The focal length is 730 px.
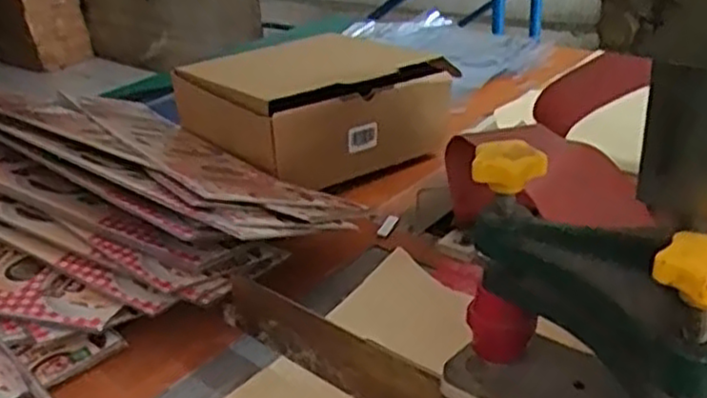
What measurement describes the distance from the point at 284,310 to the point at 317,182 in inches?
11.19

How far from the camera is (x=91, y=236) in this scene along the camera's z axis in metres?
0.69

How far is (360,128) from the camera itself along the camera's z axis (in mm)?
840

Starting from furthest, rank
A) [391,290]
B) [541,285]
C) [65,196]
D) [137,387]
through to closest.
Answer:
1. [65,196]
2. [391,290]
3. [137,387]
4. [541,285]

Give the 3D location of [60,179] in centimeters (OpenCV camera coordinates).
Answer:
(-30.3, -2.0, 75.6)

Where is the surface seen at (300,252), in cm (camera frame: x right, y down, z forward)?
(-5.2, 5.3, 72.3)

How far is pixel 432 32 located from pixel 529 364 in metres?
1.12

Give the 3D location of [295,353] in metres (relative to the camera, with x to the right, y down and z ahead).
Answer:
(-0.046, 0.124, 0.584)

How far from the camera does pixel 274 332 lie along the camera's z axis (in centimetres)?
59.6

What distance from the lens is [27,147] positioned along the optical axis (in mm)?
861

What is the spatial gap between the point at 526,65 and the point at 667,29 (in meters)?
0.98

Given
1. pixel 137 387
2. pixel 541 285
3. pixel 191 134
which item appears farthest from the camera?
pixel 191 134

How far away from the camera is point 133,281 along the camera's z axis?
0.67m

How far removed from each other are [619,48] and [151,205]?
0.47m

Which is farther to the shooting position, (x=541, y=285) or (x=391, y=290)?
(x=391, y=290)

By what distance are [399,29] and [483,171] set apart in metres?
1.14

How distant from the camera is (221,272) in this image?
650mm

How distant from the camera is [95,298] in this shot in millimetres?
653

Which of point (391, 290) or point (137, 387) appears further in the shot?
point (391, 290)

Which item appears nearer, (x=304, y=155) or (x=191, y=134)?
(x=304, y=155)

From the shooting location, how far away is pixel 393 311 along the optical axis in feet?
2.25

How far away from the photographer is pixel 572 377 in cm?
40.6

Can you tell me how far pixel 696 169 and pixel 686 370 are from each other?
0.08m
